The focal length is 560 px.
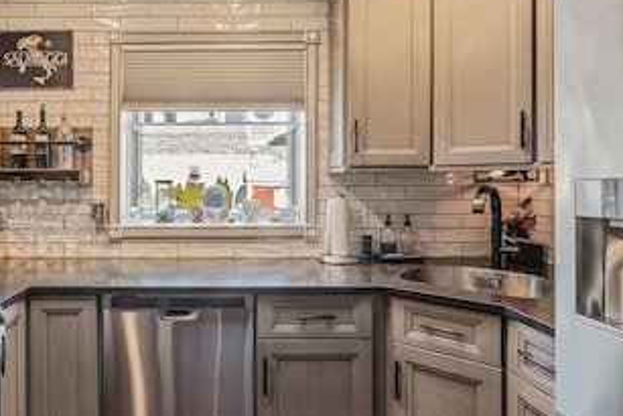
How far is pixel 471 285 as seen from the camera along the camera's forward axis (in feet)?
9.01

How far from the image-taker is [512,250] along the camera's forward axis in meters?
2.69

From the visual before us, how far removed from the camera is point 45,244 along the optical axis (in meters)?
2.75

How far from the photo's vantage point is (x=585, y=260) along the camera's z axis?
125 centimetres

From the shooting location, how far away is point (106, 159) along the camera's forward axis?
109 inches

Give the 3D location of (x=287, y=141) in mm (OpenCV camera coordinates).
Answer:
(-155, -370, 3014)

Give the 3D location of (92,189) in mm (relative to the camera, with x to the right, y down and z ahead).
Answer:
(-1167, -98, 2780)

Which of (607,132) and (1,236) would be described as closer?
(607,132)

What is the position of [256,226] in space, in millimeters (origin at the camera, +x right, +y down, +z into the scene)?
(-308, 89, 2900)

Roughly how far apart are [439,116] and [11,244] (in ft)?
7.25

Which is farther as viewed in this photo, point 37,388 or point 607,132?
point 37,388

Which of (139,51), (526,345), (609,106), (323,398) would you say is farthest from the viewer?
(139,51)

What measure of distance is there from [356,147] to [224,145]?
78cm

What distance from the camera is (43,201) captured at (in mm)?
2739

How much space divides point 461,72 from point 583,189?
4.49 ft

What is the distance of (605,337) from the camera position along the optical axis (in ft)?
3.83

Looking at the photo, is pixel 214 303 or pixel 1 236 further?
pixel 1 236

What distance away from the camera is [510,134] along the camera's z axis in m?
2.35

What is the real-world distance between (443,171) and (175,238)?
1.36 metres

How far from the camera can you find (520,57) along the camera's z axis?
2296 millimetres

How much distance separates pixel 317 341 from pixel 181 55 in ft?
5.20

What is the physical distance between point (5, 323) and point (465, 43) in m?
2.11

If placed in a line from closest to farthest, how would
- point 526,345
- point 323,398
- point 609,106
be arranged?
point 609,106
point 526,345
point 323,398
